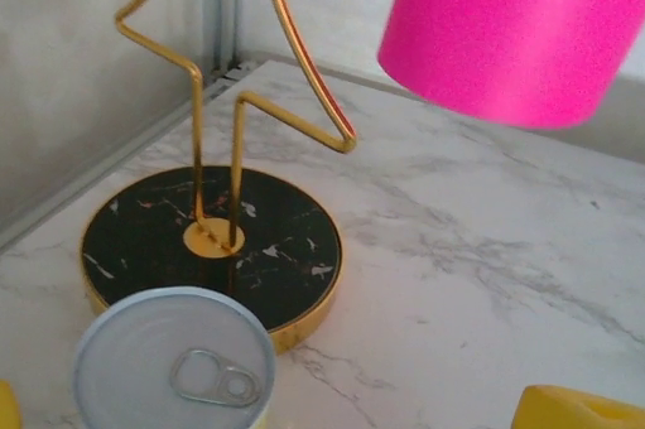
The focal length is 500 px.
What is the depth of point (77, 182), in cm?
38.9
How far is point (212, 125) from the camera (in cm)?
42.6
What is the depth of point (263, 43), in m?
0.556
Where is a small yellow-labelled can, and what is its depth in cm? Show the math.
Position in the image: (174, 403)
Endpoints: (77, 405), (269, 405)
Span in pixels = 269 - 77 = 192 px
Physical span ≈ 6.6 cm
Depth = focal length * physical span / span in pixels = 500 * 6.6 / 192 = 17.2 cm
